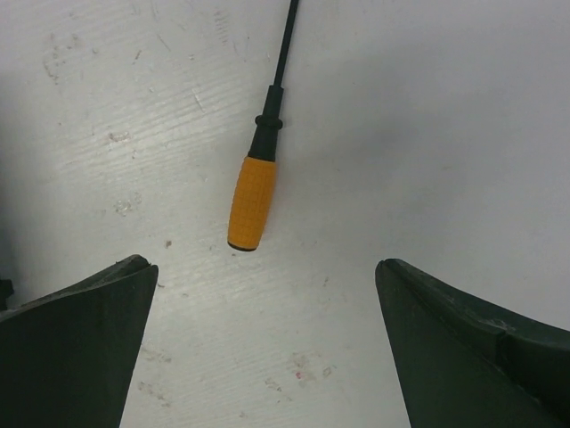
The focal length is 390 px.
Prompt: I want to know how far the point at column 289, row 406 is from the camera. In centimeters, please.
Response: 28.3

Prompt: depth of the point at column 278, row 54
In centimeters, please.
Response: 22.2

Prompt: Not the pixel distance, the real one: how far is the point at column 278, row 54 from the point at column 451, row 229 (centimeters)?
Response: 15.3

Prompt: Compare the depth of the point at column 451, row 229 and the point at column 432, row 394. Which is farther?
Response: point at column 451, row 229

Prompt: What is the depth value of the point at column 132, row 211 (centimeters)?
Response: 24.3

Prompt: Distance of the point at column 203, row 290 from the lens (centimeters)?
Response: 25.8

Prompt: Compute the depth of the point at column 3, row 226 in camera coordinates. In centimeters, please.
Response: 24.2

